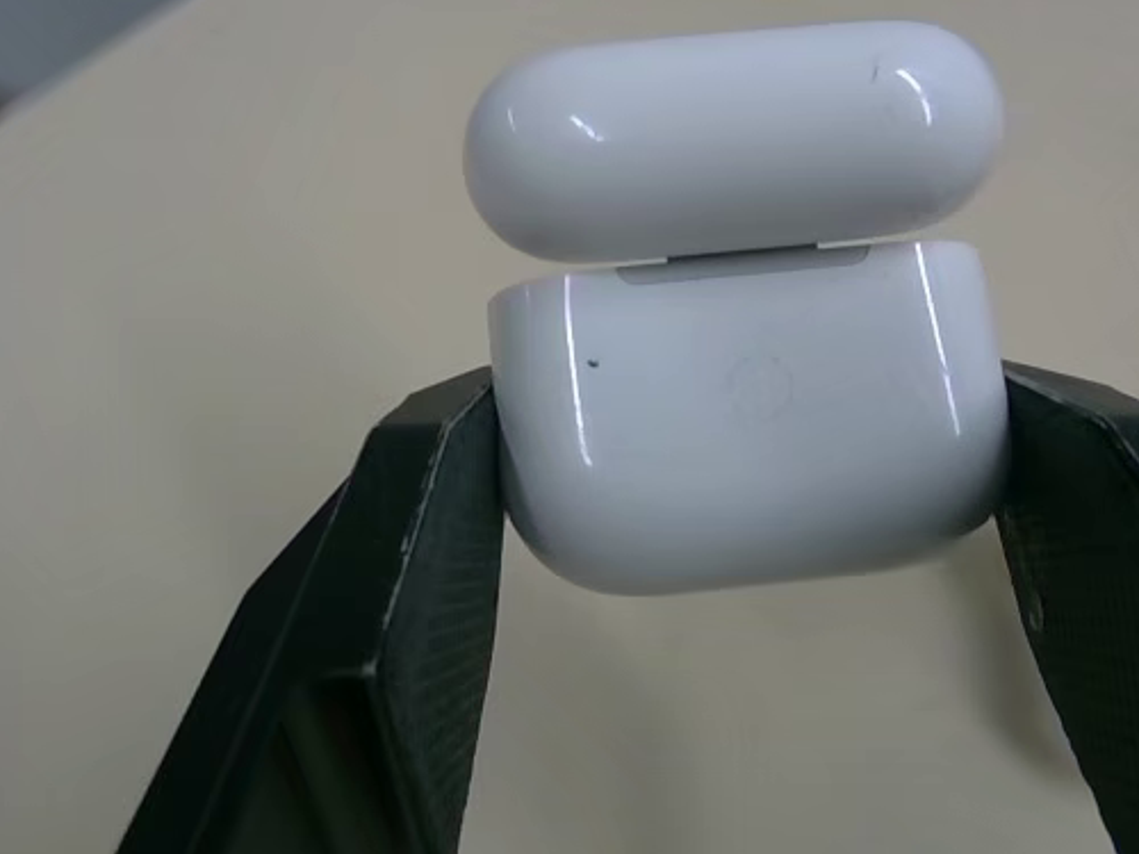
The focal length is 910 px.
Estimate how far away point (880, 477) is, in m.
0.083
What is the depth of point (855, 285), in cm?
8.8
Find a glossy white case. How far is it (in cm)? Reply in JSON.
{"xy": [787, 413], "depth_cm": 8.5}
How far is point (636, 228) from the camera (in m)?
0.084
